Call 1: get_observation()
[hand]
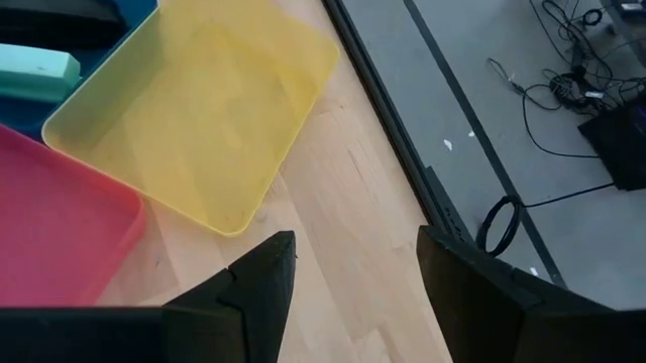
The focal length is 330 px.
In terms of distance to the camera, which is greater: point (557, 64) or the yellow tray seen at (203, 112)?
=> Point (557, 64)
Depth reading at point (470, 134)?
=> About 1618 mm
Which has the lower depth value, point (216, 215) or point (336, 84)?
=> Point (216, 215)
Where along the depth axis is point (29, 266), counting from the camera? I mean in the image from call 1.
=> About 285 mm
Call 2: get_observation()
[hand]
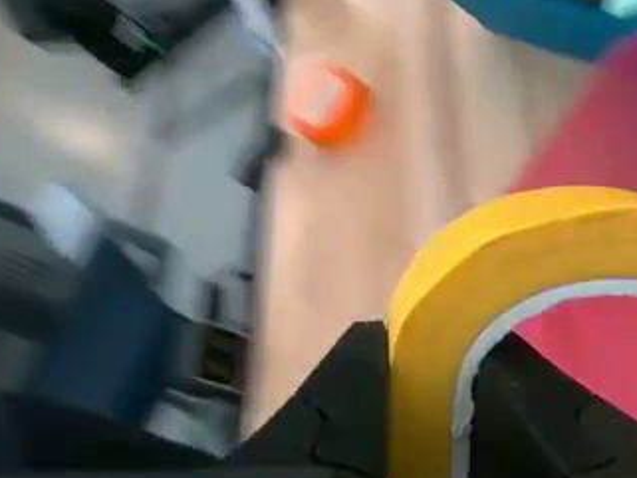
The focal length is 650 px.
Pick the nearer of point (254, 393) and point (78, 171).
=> Point (254, 393)
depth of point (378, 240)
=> About 428 mm
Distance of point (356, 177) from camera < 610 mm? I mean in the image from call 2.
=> Yes
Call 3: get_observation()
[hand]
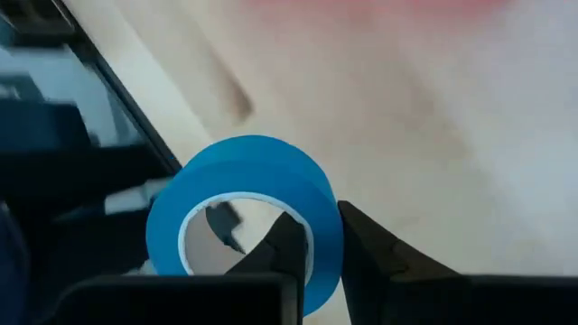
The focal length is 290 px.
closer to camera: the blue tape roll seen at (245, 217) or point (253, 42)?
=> Point (253, 42)
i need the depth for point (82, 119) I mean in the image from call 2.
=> About 3165 mm
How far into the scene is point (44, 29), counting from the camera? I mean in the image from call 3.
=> About 232 mm
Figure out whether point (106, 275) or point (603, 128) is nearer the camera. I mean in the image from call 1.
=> Point (106, 275)
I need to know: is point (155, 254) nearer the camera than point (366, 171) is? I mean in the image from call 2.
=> No
